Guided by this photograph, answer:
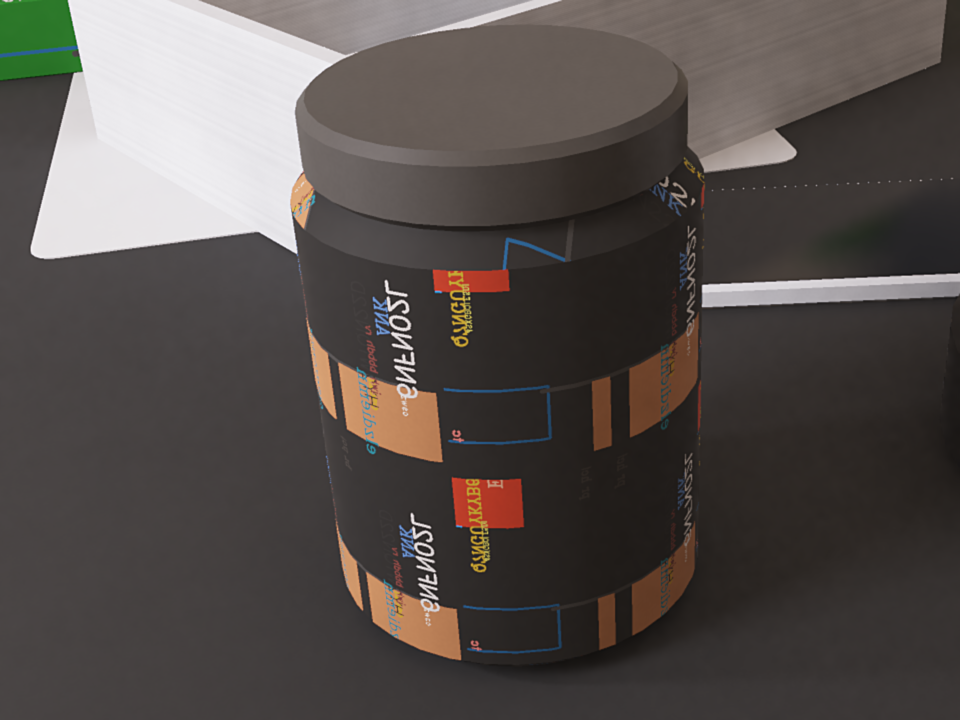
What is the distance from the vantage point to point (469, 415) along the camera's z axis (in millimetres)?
255

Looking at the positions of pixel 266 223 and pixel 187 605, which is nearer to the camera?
pixel 187 605

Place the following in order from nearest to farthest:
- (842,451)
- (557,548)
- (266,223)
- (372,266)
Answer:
(372,266), (557,548), (842,451), (266,223)

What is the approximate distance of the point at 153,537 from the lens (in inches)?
13.42

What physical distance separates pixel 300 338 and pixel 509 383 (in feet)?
0.600

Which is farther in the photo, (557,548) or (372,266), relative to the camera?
(557,548)

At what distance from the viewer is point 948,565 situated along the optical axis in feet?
1.025

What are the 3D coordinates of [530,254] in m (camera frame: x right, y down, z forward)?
(0.009, -0.018, 0.240)

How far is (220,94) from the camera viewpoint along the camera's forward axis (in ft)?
1.565

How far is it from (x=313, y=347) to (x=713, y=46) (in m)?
0.279

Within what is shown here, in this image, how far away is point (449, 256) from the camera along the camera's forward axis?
0.241 m

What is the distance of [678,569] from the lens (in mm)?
295

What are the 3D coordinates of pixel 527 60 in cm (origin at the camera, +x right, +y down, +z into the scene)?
(0.9, -5.9, 27.4)

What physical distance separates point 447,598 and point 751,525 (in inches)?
3.43

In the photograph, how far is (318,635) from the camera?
306 mm

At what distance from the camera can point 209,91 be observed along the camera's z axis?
1.584ft

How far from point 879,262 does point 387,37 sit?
30.4 cm

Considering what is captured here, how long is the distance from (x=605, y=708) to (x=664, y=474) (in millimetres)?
49

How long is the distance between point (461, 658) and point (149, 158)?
1.058 feet

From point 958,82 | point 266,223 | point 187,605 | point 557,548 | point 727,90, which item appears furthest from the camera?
point 958,82

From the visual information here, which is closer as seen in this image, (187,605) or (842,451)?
(187,605)

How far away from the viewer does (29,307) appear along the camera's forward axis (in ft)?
1.488

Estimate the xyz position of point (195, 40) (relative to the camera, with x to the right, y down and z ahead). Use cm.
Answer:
(-9.8, -11.0, 47.7)
